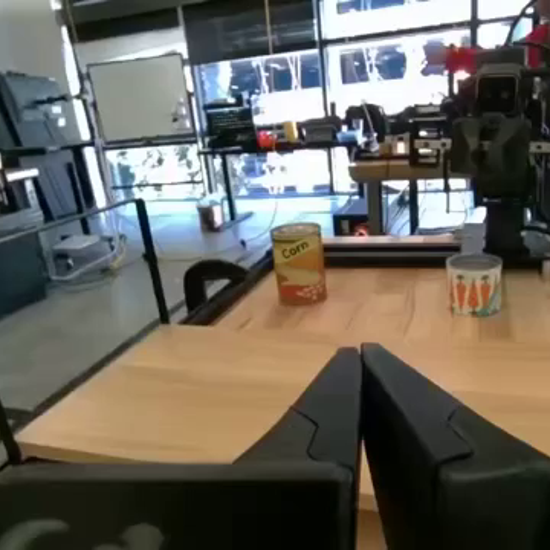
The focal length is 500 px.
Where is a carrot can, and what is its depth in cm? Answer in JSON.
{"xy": [297, 237], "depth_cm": 62.8}
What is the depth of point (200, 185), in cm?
440.0
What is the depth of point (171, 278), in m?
3.261
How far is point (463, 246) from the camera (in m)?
0.746
